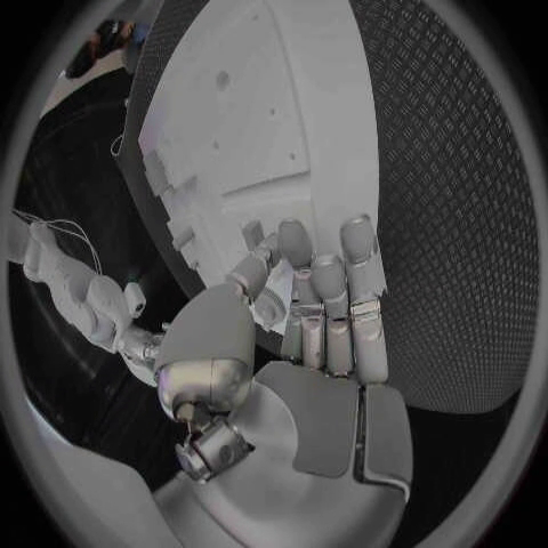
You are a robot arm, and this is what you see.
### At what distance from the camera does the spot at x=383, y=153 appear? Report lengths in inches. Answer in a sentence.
The distance between the lens and the spot at x=383, y=153 is 3.1 inches.

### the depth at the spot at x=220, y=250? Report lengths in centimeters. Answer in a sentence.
The depth of the spot at x=220, y=250 is 23.4 centimeters.

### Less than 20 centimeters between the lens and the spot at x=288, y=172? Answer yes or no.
yes

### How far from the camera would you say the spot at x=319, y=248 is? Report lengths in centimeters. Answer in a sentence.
The spot at x=319, y=248 sits 14.0 centimeters from the camera.

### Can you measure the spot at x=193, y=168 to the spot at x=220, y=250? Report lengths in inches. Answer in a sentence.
Taking depth into account, the spot at x=193, y=168 and the spot at x=220, y=250 are 4.2 inches apart.

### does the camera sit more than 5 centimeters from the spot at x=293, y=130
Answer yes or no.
yes

